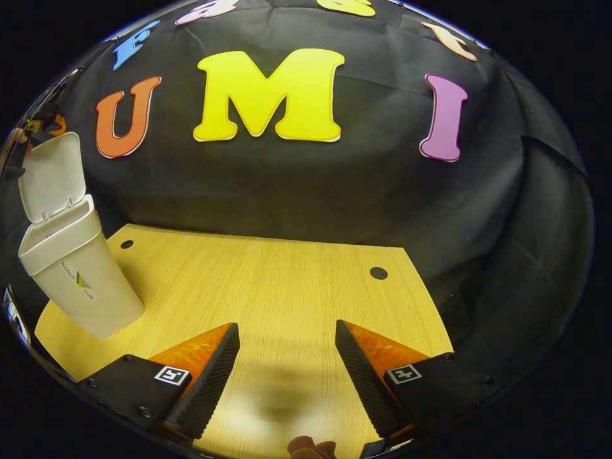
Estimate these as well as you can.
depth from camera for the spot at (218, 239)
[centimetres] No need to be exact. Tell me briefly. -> Measured from the camera, the spot at (218, 239) is 62 centimetres away.
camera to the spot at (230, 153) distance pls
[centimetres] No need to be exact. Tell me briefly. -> The camera sees the spot at (230, 153) at a depth of 45 centimetres.
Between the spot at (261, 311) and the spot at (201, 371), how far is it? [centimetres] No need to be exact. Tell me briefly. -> Taking depth into account, the spot at (201, 371) and the spot at (261, 311) are 35 centimetres apart.
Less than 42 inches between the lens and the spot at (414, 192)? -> yes
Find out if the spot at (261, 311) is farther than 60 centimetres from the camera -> no
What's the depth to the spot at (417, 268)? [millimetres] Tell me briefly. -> In this image, the depth of the spot at (417, 268) is roughly 677 millimetres.
